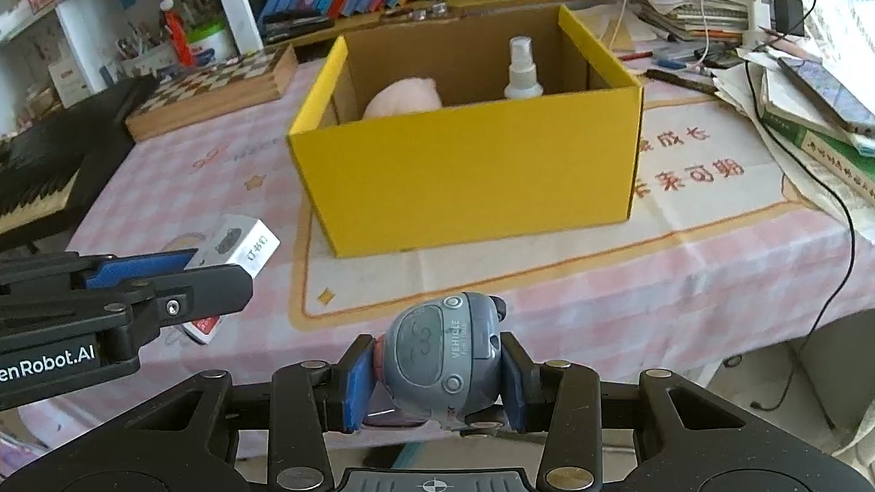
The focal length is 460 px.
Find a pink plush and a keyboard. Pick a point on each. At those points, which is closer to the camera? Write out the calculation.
Pink plush: pixel (412, 95), depth ≈ 41.2 cm
Keyboard: pixel (70, 159), depth ≈ 61.9 cm
Compare the depths: 41.2 < 61.9
Answer: pink plush
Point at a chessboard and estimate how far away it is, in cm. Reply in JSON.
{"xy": [258, 78], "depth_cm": 61.8}
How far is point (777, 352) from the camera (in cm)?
92.7
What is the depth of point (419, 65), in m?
0.469
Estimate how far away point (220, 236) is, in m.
0.179
